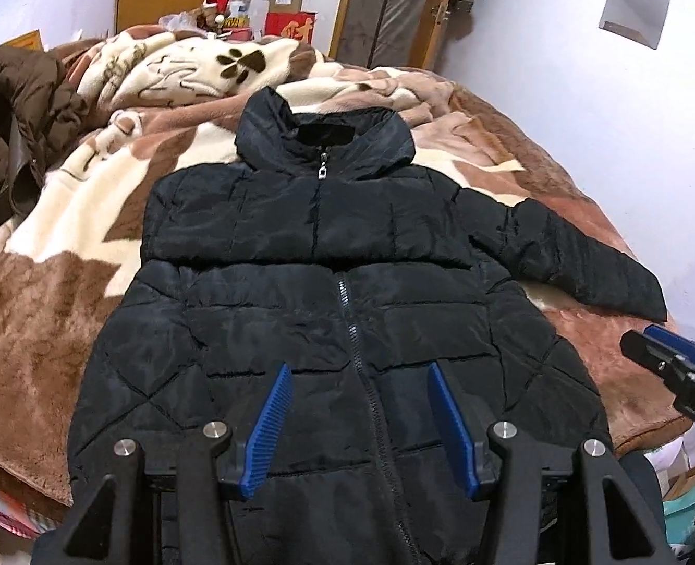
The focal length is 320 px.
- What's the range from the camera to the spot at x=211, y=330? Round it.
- ~27 cm
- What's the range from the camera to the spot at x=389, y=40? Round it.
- ~247 cm
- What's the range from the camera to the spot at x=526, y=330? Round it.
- ~32 cm
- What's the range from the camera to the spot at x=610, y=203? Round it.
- ~104 cm
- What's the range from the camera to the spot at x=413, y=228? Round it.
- ~39 cm
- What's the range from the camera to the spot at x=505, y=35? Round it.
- ~147 cm
